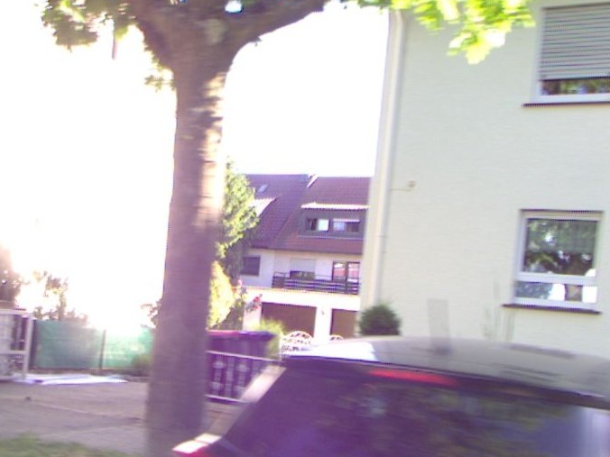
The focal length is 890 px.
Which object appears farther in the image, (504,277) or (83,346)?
(83,346)

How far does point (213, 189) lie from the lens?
594 centimetres

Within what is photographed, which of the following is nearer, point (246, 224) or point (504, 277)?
point (504, 277)

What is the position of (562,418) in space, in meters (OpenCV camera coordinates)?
(0.77, 0.56, 2.76)

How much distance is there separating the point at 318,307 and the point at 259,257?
27.6 metres

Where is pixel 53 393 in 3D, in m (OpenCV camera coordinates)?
(-3.50, 2.20, 11.94)

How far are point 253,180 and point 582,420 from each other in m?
64.6

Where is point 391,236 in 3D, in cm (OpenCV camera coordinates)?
(128, 15, 1402)

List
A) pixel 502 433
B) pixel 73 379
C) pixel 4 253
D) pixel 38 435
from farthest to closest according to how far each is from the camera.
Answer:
pixel 4 253 > pixel 73 379 > pixel 38 435 > pixel 502 433

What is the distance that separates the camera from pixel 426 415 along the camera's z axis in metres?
2.89

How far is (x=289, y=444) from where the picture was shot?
114 inches

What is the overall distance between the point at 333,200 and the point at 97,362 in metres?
47.1

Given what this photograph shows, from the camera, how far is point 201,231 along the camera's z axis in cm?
588

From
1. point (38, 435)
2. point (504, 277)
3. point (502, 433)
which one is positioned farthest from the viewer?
point (504, 277)

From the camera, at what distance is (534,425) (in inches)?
107

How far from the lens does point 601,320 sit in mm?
12644

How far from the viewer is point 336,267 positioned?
191 ft

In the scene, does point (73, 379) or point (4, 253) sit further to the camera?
point (4, 253)

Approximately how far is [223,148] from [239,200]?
5130 cm

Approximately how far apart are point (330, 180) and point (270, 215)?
208 inches

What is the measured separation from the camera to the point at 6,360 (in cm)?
1253

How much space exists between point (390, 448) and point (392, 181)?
37.7ft

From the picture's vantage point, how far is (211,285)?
5.95 meters
